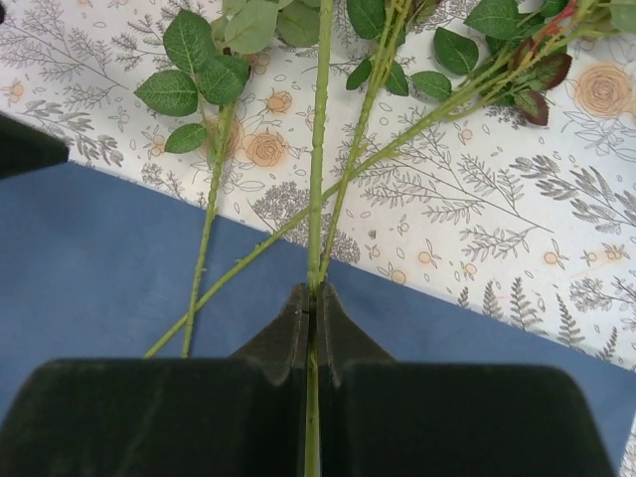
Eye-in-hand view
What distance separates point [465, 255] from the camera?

283 millimetres, roughly.

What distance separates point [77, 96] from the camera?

330 millimetres, roughly.

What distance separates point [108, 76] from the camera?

328 millimetres, roughly.

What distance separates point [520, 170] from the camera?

282 millimetres, roughly.

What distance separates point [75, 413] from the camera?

31 millimetres, roughly.

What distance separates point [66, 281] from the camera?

314 millimetres, roughly.

